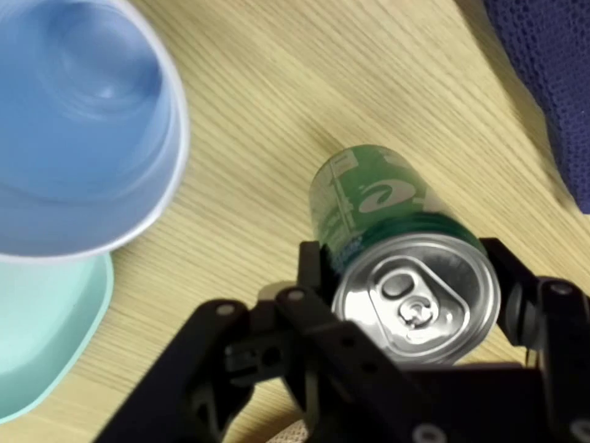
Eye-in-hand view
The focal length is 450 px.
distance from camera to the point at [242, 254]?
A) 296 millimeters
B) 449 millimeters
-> A
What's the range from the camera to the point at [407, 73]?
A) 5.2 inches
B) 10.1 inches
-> B
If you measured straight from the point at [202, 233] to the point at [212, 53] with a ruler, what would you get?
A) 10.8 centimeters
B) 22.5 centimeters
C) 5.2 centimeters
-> A
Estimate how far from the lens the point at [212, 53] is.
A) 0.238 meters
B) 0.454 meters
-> A
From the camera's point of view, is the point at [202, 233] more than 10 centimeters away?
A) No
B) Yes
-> B
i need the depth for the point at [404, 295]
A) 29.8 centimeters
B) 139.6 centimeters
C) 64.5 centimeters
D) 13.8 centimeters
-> D
